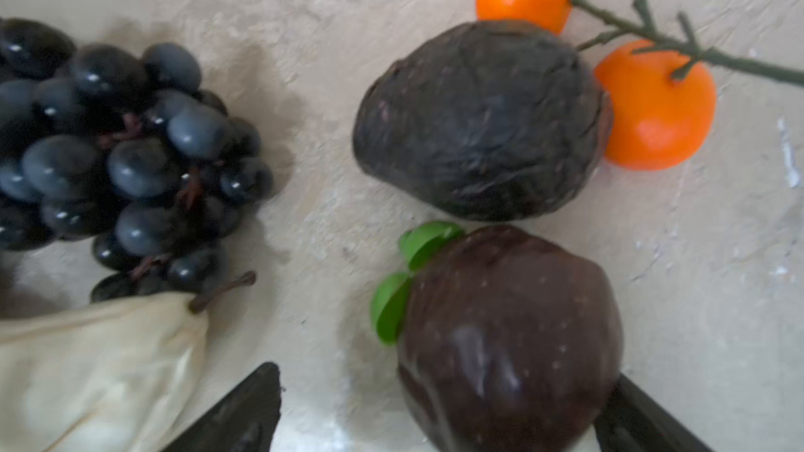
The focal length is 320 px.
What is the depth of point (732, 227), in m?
0.119
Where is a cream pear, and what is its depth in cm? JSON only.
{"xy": [83, 380], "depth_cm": 8.2}
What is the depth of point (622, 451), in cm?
8.2
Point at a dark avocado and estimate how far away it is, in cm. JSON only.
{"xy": [478, 121], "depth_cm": 7.8}
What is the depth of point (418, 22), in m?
0.147
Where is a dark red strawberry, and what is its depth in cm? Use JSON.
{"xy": [508, 355], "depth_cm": 6.1}
